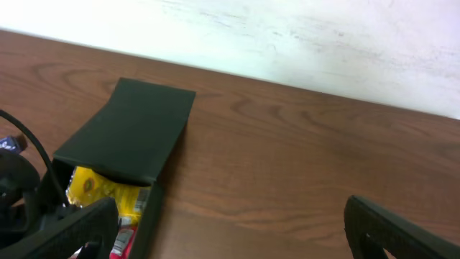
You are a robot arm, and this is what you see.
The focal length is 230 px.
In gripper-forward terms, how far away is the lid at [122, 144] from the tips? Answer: It's 33.1 cm.
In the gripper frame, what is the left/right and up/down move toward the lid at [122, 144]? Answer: It's 21.0 cm left and 15.0 cm down.
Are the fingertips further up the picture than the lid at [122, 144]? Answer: No.
